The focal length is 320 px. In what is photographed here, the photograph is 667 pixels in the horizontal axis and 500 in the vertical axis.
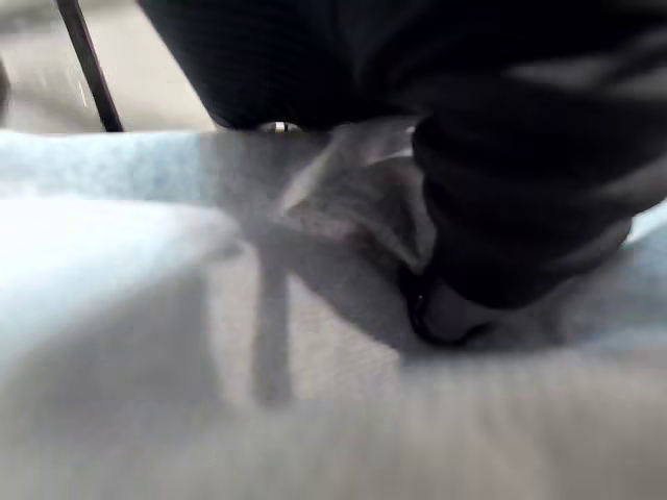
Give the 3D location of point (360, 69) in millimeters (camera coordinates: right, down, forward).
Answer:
(4, -44, 72)

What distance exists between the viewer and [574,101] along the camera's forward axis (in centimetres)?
6.1

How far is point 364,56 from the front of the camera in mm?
70

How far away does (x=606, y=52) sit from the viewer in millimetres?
68

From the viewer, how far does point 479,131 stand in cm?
6.9

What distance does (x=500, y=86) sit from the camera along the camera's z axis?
0.198ft

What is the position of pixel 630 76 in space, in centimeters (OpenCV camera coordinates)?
(6.3, -4.2, 7.0)

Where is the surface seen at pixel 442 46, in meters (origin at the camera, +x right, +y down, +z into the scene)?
(0.019, -0.042, 0.061)

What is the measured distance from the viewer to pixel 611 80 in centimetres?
7.1

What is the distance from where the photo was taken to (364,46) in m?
0.068

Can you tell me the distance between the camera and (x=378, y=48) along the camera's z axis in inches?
2.60

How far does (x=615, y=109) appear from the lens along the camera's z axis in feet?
0.241
